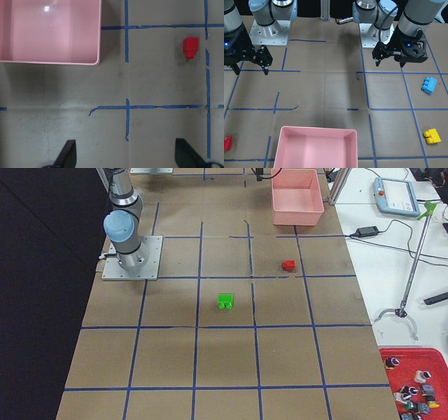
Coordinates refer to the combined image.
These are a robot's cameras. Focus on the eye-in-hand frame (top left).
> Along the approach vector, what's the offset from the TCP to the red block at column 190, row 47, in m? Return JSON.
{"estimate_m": 0.307}
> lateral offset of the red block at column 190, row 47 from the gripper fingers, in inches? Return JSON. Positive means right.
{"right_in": 8.0}
